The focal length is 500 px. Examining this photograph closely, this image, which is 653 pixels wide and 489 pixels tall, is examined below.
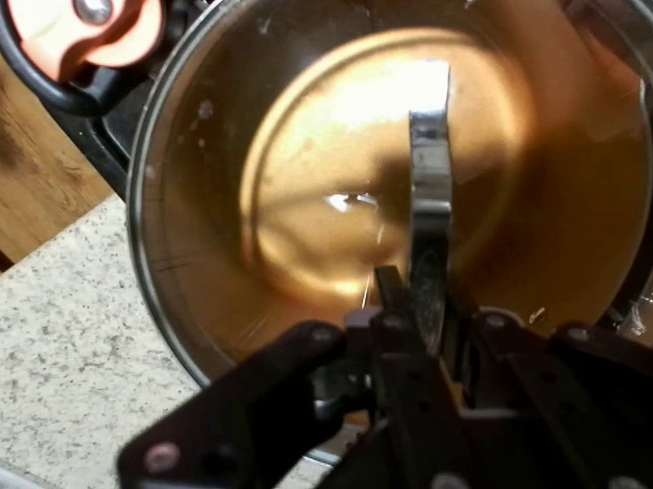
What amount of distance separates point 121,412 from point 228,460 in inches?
18.14

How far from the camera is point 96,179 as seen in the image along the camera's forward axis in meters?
1.314

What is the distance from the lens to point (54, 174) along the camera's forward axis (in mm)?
1308

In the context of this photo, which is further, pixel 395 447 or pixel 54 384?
pixel 54 384

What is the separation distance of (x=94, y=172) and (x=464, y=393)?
1.361m

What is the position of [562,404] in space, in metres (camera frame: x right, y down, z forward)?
(0.042, 0.029, 0.090)

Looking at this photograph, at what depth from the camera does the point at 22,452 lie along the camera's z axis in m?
0.511

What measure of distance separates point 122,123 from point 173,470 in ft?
0.998

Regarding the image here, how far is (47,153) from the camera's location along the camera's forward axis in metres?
1.289

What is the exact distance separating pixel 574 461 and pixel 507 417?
0.070ft

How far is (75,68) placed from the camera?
6.89 inches

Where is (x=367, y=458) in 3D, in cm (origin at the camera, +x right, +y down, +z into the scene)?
(0.7, 3.7, 8.5)

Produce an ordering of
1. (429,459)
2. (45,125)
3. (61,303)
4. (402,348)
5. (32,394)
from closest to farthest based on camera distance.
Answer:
(429,459) → (402,348) → (61,303) → (32,394) → (45,125)

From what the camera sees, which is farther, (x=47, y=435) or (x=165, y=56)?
(x=47, y=435)

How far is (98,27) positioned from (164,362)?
0.354 metres

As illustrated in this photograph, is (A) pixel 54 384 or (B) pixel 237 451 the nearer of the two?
(B) pixel 237 451

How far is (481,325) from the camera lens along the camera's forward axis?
125 millimetres

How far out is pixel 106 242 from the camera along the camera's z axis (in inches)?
16.49

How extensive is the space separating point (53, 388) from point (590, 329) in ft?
1.637

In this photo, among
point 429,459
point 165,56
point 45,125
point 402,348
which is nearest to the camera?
point 429,459

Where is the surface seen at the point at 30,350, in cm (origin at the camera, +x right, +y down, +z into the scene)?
(-27.6, 9.9, 46.3)

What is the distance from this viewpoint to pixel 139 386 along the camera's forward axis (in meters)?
0.474

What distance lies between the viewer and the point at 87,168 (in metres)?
1.304
